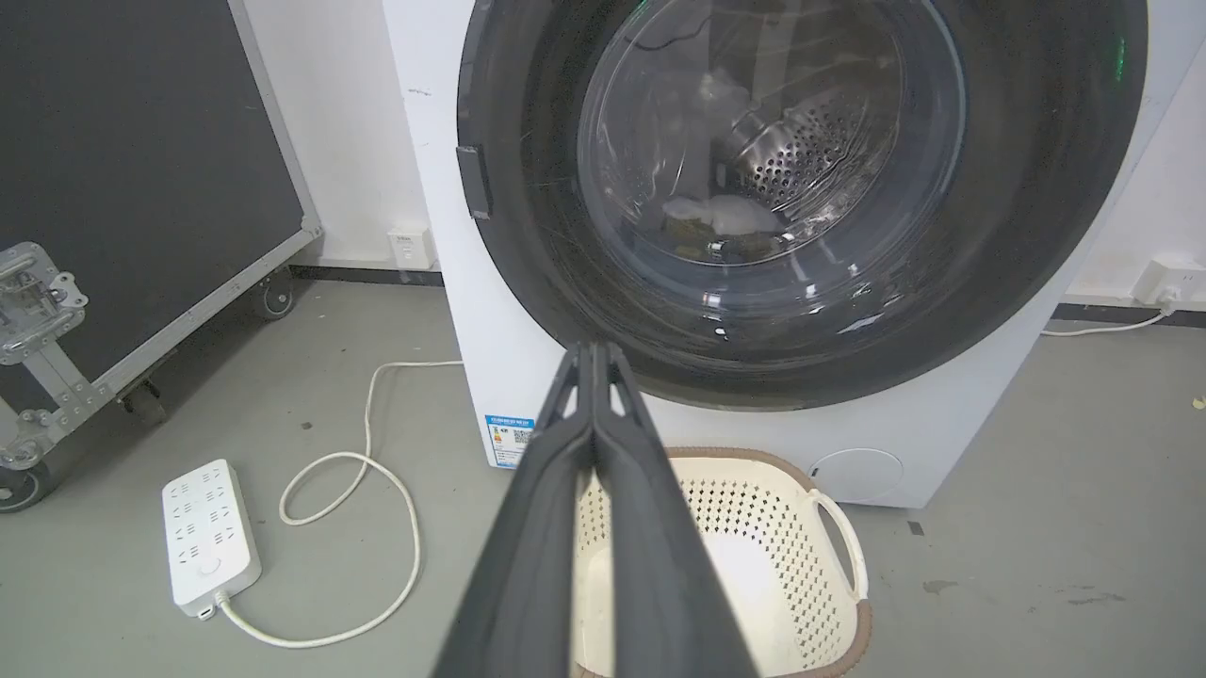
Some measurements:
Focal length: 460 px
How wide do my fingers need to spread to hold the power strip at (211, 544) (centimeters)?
~10.7 cm.
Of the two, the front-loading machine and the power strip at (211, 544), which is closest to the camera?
The front-loading machine.
